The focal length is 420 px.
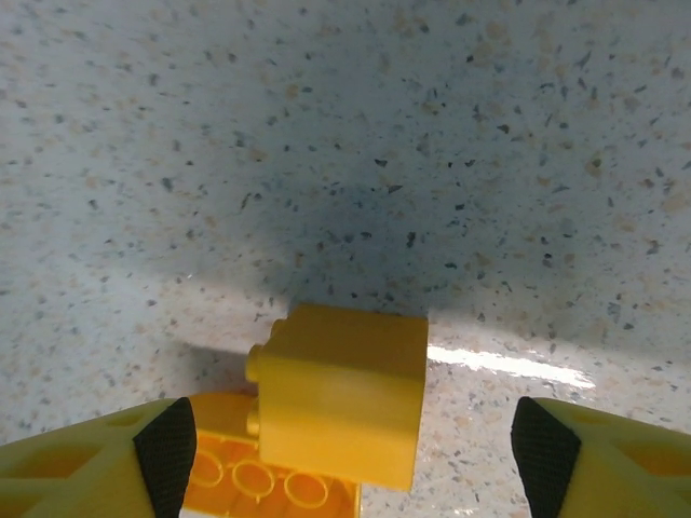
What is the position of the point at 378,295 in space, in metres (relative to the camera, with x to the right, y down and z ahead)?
(0.009, 0.009, 0.121)

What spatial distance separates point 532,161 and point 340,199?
1.94 inches

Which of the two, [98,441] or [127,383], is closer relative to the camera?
[98,441]

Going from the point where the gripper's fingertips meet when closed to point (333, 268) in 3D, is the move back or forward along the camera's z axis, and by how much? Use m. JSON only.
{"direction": "forward", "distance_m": 0.028}

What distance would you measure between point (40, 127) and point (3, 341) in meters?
0.084

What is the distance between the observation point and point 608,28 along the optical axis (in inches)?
3.62

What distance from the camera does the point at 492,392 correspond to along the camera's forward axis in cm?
12.2

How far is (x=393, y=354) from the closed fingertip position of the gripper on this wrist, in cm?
1.8

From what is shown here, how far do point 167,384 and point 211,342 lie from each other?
0.085 feet

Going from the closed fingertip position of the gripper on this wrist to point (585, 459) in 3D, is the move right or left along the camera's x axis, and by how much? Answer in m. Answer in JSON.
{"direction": "right", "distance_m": 0.036}

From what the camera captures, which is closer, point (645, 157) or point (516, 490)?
point (645, 157)

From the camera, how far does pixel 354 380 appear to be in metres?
0.095

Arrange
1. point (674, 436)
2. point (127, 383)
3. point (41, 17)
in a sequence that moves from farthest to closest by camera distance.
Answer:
point (127, 383) > point (41, 17) > point (674, 436)

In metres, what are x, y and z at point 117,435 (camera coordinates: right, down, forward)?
(-0.040, 0.030, 0.073)

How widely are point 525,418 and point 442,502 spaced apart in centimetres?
6.7

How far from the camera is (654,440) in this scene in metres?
0.069

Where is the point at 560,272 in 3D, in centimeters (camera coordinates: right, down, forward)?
(5.5, 0.2, 10.9)

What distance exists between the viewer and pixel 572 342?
0.113 meters

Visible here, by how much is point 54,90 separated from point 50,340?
0.086 meters

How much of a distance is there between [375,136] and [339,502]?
0.101 metres

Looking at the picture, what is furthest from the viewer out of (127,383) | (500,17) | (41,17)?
(127,383)

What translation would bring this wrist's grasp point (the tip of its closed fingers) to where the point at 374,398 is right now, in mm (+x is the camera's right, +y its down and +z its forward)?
(5, -5, 1)

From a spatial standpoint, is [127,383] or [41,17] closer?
[41,17]

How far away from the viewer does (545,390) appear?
11.8 centimetres

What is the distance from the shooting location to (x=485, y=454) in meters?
0.128

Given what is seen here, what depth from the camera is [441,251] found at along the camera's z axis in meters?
0.113

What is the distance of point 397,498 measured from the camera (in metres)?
0.139
